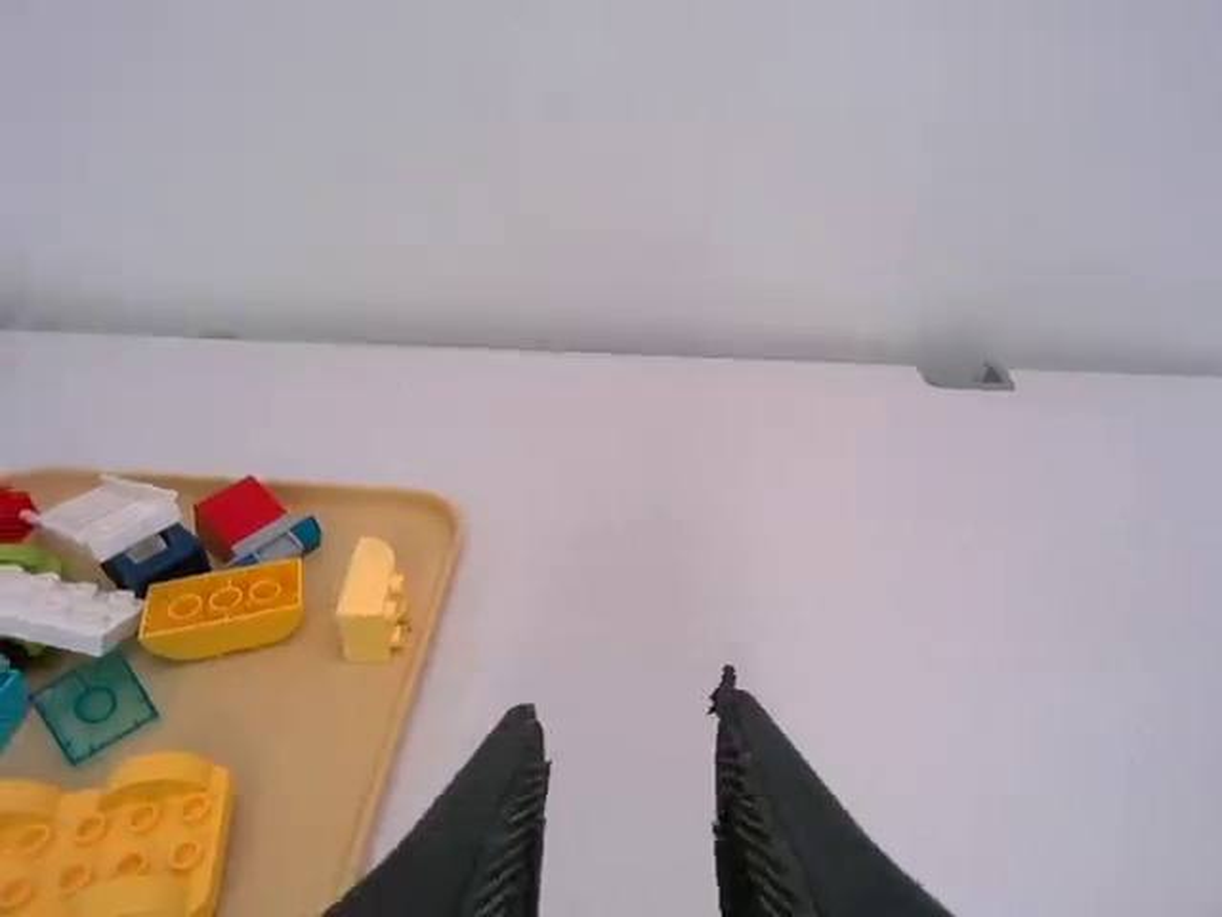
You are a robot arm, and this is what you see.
Point to an orange block, then give the depth in millimeters. Don't guess: give none if it isn't shown.
Answer:
<228, 612>, 324 mm
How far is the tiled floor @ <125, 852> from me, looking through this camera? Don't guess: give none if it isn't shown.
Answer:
none
